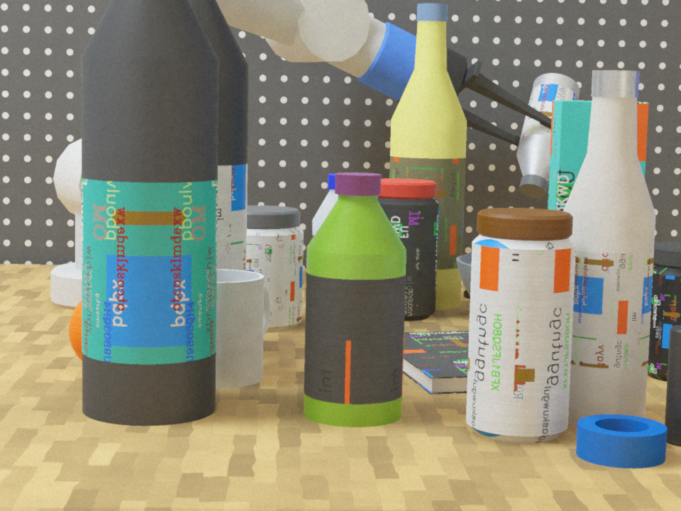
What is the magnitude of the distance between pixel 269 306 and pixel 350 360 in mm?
200

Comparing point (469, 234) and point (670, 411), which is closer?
point (670, 411)

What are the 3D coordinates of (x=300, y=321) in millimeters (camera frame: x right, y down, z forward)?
(-36, 60, 1182)

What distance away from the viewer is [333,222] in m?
0.842

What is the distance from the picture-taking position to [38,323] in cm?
117.7

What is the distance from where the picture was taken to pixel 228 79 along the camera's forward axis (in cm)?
100.0

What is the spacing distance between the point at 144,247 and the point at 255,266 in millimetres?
330

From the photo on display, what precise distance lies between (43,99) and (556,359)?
923 mm

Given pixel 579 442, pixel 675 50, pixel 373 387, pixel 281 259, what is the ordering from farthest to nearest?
pixel 675 50
pixel 281 259
pixel 373 387
pixel 579 442

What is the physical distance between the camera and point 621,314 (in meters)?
0.841

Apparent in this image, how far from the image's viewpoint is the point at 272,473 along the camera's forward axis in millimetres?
737

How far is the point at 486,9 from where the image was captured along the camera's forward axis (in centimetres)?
156.1

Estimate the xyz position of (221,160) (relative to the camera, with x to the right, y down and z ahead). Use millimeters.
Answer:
(-91, -73, 1004)

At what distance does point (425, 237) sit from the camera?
1223 millimetres

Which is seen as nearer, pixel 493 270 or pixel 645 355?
pixel 493 270

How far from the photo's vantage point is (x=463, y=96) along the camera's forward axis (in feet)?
5.159

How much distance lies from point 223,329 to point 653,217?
1.017 feet

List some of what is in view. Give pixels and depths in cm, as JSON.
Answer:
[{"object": "bottle", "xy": [434, 144], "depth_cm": 128.0}]
